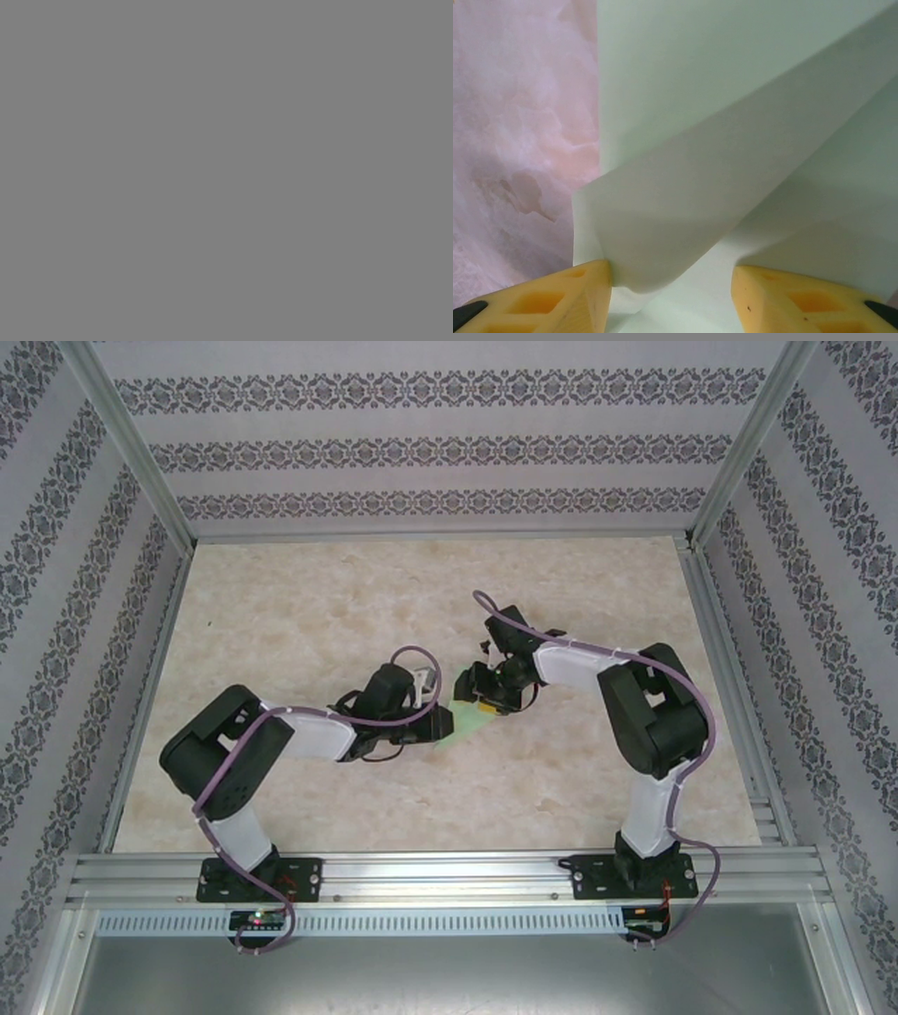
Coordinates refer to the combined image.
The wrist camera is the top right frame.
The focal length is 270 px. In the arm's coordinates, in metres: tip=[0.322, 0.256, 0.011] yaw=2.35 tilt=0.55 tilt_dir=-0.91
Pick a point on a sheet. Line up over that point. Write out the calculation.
Sheet: pixel (717, 104)
Going straight down, the gripper lands at: (678, 271)
Offset right in the picture: about 0.010 m
Offset up in the picture: about 0.057 m
Picture right, in the arm's axes = (cos(yaw), sin(yaw)) = (cos(2.35), sin(2.35)) = (-0.703, 0.711)
Picture up, in the arm's axes = (-sin(yaw), cos(yaw)) = (-0.711, -0.703)
Move = offset right * picture right + offset up * picture up = 0.010 * (-0.703, 0.711) + 0.057 * (-0.711, -0.703) = (-0.048, -0.033) m
Goal = tip + move = (0.322, 0.256) + (-0.048, -0.033) = (0.274, 0.223) m
Length of the move = sqrt((-0.048)^2 + (-0.033)^2) = 0.058 m
Lined up before moving (within 0.02 m)? 0.058 >= 0.02, so no
